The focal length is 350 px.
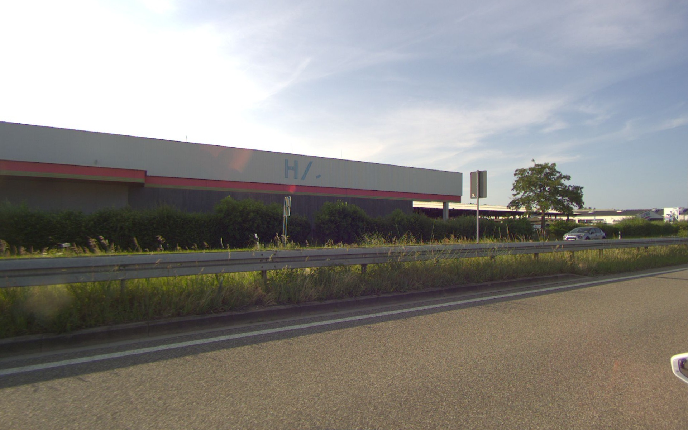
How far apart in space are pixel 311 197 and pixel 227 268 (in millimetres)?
36433

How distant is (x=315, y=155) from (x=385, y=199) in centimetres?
1147

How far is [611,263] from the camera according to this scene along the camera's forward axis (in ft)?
35.1

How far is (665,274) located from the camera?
9.79 meters

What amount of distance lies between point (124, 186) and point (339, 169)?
74.2 ft

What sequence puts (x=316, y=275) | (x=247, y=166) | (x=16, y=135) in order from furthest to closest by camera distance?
(x=247, y=166) → (x=16, y=135) → (x=316, y=275)

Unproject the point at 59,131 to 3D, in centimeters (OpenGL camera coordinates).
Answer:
(-2415, 697, -2964)

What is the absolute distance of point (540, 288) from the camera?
7.52 metres

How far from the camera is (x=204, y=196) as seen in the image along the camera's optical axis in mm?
35577

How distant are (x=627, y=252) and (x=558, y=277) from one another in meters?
5.31

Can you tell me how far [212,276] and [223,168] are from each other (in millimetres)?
33202

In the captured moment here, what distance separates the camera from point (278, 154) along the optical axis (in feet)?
129

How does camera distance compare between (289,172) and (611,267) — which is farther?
(289,172)

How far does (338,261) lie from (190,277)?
248cm

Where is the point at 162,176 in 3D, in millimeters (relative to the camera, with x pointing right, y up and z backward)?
(-17532, 3815, -33663)

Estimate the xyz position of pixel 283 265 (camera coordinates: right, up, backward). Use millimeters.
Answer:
(-1005, -733, -5597)

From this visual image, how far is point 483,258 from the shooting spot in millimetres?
8511

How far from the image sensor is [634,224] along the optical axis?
63120 mm

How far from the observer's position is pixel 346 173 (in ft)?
144

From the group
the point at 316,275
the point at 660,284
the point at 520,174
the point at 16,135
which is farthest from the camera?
the point at 520,174

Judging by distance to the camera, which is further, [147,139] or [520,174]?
[520,174]

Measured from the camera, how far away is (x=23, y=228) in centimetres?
2094

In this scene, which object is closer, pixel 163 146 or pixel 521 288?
pixel 521 288
